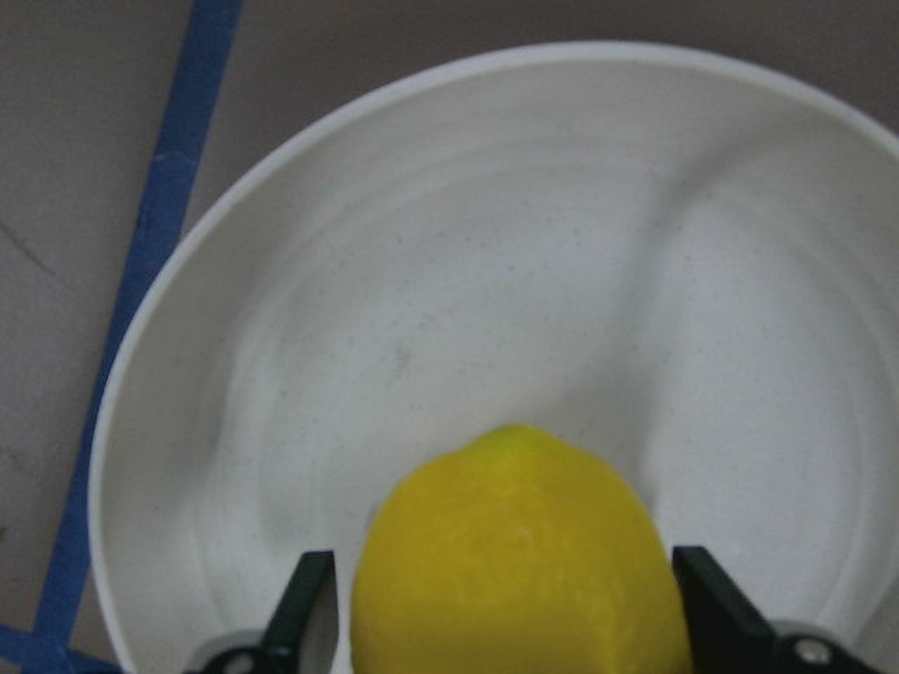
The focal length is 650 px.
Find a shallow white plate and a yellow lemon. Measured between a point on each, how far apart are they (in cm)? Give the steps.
Shallow white plate: pixel (562, 253), depth ≈ 14.2 cm
Yellow lemon: pixel (520, 562), depth ≈ 10.8 cm
Gap in the image plane ≈ 5.7 cm
Depth gap = 14.2 - 10.8 = 3.4 cm
Straight-line distance = sqrt(gap in the image plane^2 + depth gap^2) = sqrt(5.7^2 + 3.4^2) = 6.6 cm
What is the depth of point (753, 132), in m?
0.122
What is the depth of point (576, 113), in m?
0.124
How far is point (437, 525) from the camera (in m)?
0.115
